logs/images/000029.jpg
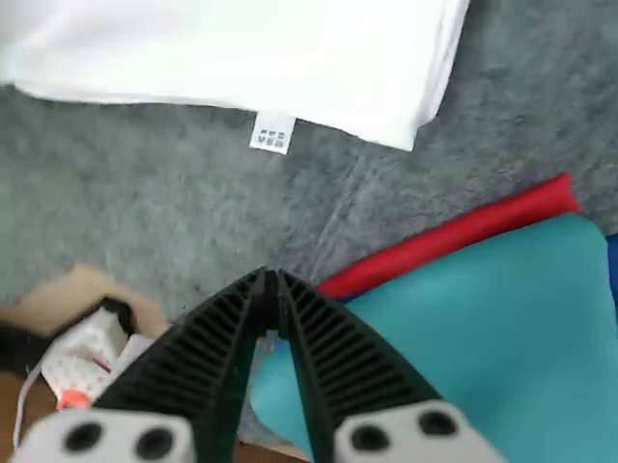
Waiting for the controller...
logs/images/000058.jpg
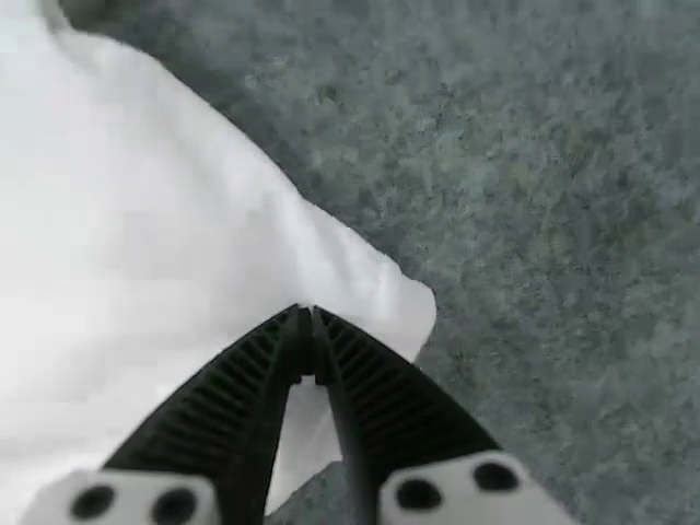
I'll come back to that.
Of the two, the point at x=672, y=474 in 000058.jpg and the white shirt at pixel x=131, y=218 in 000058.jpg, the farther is the point at x=672, y=474 in 000058.jpg.
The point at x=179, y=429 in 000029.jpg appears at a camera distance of 7.3 cm.
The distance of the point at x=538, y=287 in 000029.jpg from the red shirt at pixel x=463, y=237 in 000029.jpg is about 3.7 cm.
